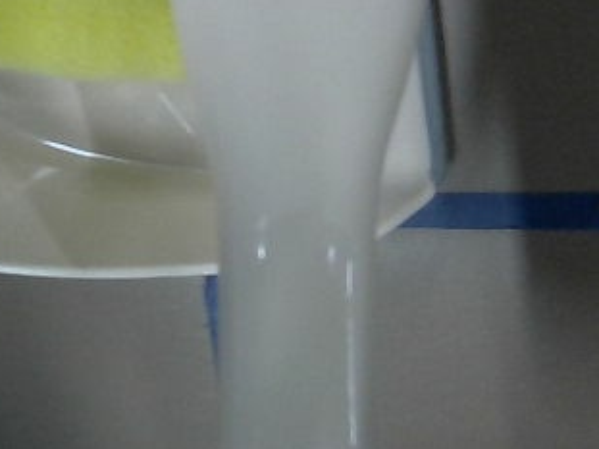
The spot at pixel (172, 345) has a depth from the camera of 0.259 m.
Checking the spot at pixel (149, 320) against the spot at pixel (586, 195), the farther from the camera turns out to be the spot at pixel (149, 320).
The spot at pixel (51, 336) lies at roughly 0.270 m from the camera.
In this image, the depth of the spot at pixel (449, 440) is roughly 0.250 m.
